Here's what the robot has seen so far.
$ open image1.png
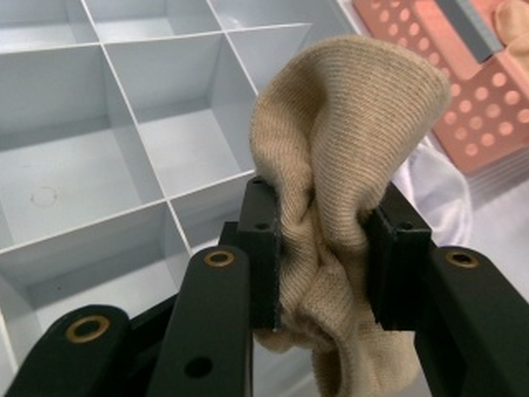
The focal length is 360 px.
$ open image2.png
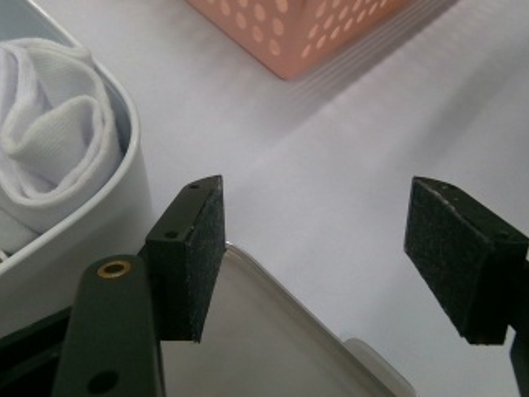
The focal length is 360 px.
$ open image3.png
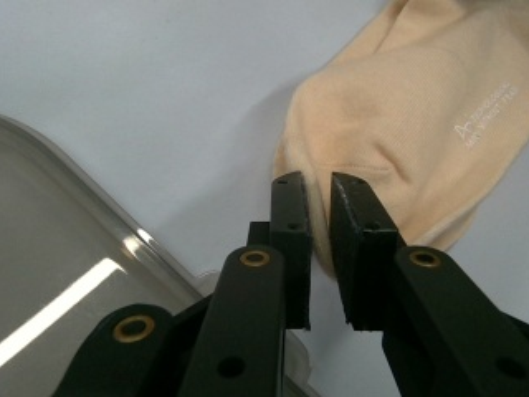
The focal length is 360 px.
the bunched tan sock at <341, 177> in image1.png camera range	0.080 m
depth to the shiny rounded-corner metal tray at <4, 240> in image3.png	0.106 m
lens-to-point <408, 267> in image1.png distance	0.077 m
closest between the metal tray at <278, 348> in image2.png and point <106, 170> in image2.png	point <106, 170> in image2.png
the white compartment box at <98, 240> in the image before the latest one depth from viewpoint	0.129 m
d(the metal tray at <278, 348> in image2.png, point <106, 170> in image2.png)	0.109 m
